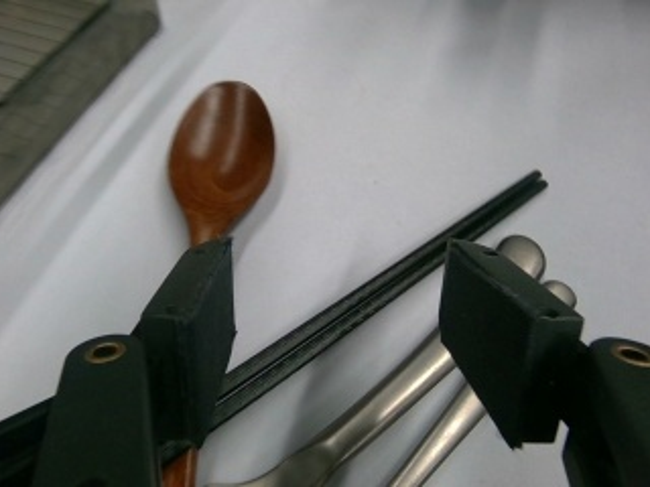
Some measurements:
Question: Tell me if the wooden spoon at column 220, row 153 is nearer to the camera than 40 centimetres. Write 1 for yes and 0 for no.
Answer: 1

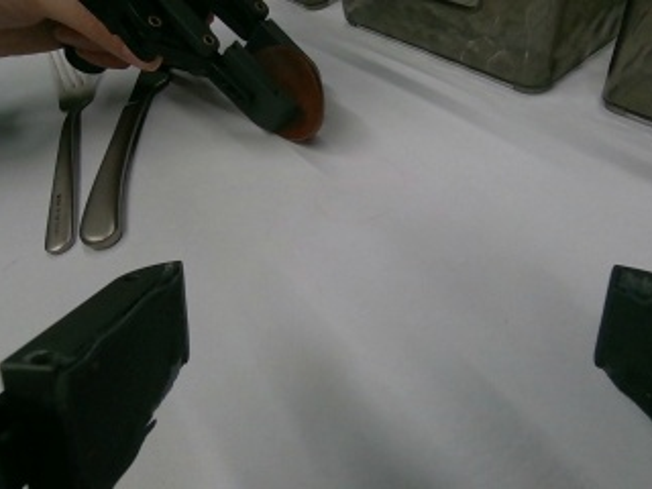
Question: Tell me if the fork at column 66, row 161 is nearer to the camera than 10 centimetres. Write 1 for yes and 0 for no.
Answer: 0

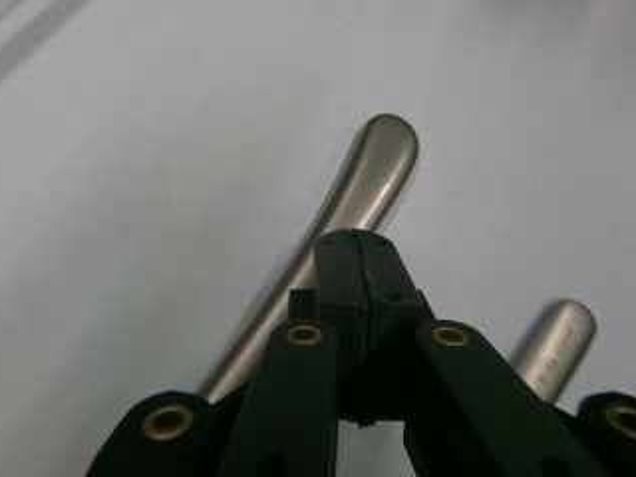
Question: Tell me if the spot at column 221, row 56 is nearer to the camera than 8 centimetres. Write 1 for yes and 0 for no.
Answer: 0

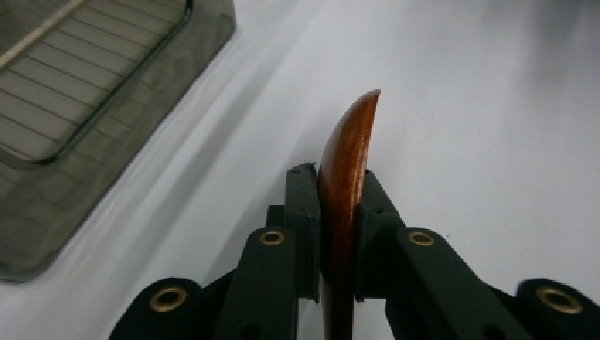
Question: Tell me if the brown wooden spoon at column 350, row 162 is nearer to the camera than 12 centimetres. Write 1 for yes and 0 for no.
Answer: 1

